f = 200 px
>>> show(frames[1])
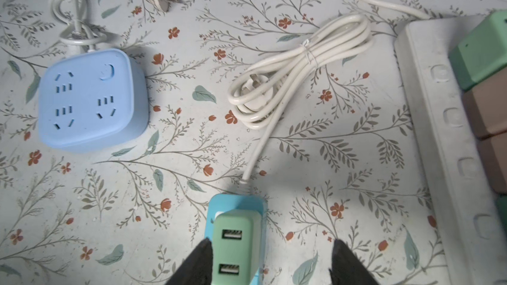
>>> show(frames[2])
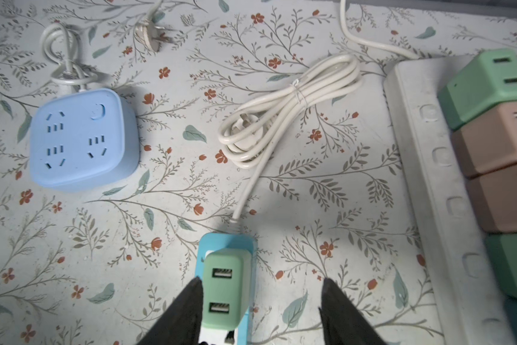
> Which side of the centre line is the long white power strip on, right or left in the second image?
Right
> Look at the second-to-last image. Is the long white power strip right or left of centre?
Right
